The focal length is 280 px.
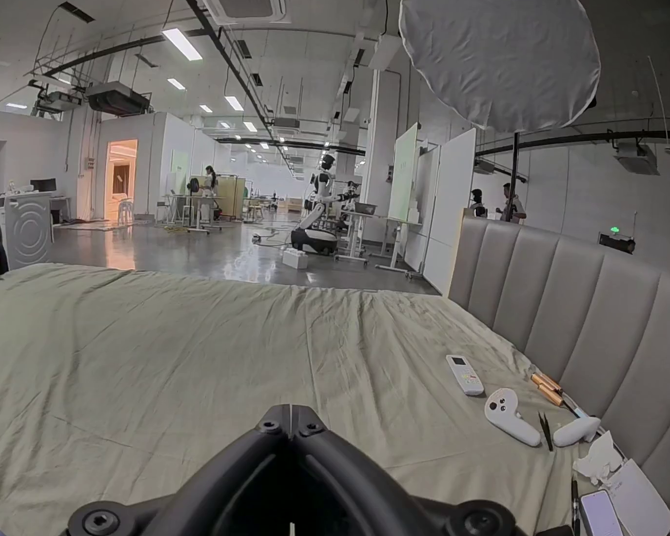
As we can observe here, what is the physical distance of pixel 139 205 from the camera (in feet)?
18.532

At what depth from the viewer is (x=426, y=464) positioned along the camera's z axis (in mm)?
309

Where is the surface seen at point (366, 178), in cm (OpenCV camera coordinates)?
(68.7, -186.2, 563.2)

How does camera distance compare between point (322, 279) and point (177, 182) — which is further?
point (177, 182)

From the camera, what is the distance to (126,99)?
4480 mm

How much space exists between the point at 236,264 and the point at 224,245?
1192 mm

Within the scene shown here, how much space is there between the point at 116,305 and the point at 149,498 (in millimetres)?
594

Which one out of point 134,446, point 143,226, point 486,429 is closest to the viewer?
point 134,446

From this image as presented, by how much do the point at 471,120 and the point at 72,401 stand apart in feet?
5.111

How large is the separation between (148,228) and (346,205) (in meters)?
4.178

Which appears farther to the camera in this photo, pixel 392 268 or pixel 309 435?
pixel 392 268

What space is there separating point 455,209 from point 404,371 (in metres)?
2.579

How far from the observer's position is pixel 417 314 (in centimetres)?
88.4

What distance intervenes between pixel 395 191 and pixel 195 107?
6.063 meters

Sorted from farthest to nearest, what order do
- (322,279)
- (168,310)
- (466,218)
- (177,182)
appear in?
(177,182), (322,279), (466,218), (168,310)

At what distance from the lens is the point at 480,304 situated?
2.897ft

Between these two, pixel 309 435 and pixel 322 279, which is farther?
pixel 322 279

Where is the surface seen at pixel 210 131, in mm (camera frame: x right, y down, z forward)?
(-3329, -3914, 6639)

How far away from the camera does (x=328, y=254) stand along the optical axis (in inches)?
164.42

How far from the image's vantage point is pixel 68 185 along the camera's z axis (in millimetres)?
4433

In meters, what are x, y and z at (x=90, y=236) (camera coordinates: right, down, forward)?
(-4.498, -0.701, 3.778)

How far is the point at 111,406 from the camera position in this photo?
0.279 m

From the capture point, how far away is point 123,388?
323 millimetres
